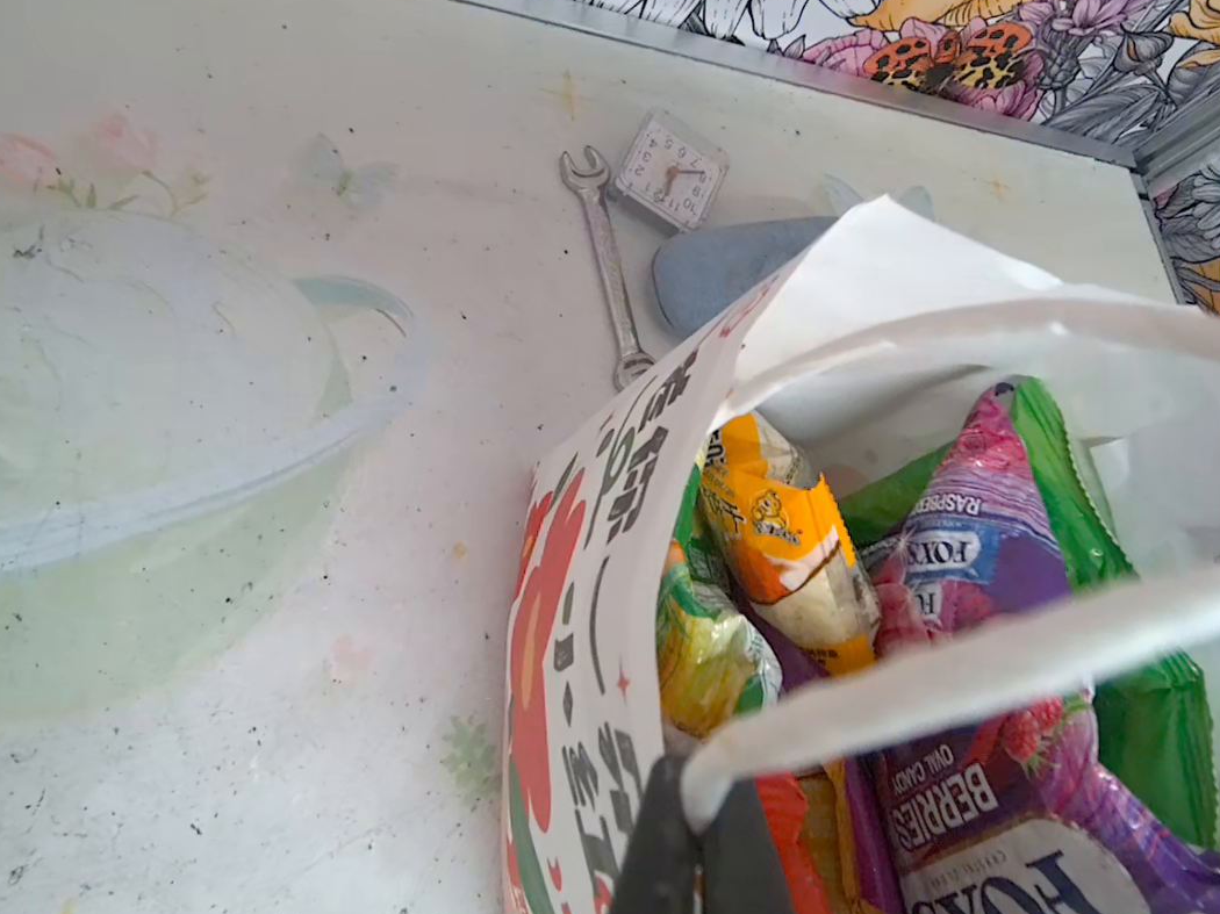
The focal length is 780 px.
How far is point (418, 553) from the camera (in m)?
0.354
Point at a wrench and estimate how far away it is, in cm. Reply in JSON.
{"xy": [586, 181], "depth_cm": 46.5}
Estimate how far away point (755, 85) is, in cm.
57.1
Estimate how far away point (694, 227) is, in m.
0.471
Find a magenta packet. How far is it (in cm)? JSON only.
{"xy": [1074, 863], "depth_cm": 20.8}
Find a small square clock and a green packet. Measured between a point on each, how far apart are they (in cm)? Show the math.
Small square clock: pixel (672, 171), depth ≈ 47.2 cm
Green packet: pixel (1183, 767), depth ≈ 23.3 cm
Offset across the image ≈ 27.2 cm
Depth offset = 47.2 - 23.3 = 23.9 cm
Total distance = sqrt(offset across the image^2 + depth offset^2) = sqrt(27.2^2 + 23.9^2) = 36.2 cm
